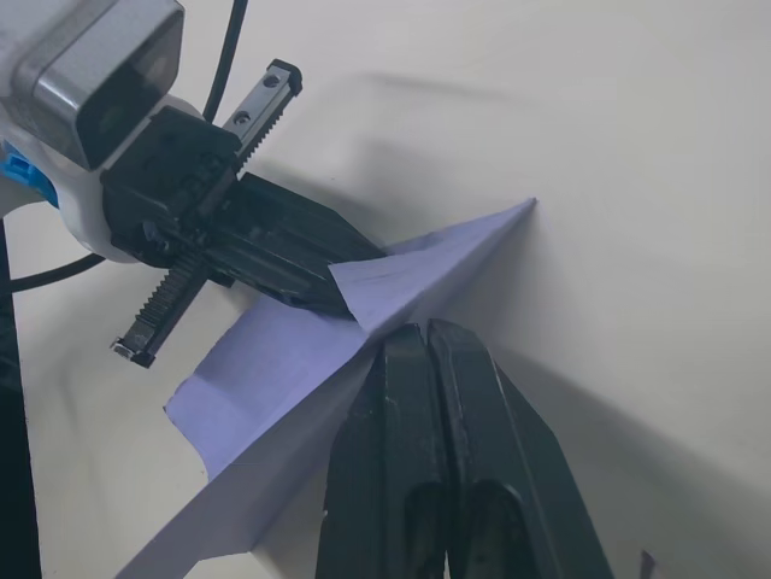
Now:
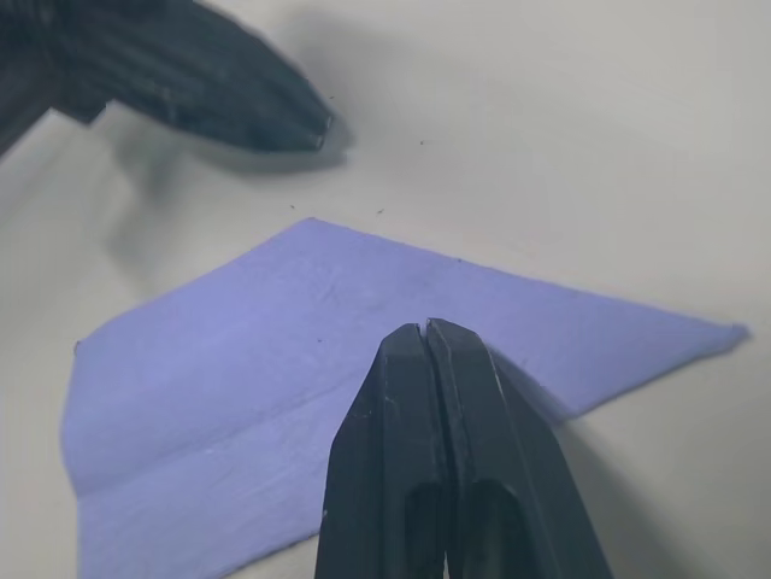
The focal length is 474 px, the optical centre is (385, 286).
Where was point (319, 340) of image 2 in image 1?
hidden
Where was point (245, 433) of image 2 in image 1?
hidden
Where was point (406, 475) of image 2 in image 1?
on the gripper
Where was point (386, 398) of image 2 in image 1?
on the gripper
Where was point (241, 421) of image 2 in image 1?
hidden
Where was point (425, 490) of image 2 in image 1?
on the gripper
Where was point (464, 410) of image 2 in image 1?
on the gripper
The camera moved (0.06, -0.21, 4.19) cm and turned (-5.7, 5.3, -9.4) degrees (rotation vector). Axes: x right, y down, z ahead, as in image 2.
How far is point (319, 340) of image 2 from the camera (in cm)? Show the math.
Same point in image 1: hidden, so can't triangulate
Depth by eye: about 11.0 cm
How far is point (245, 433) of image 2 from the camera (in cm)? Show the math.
Same point in image 1: hidden, so can't triangulate
Depth by eye: about 10.6 cm
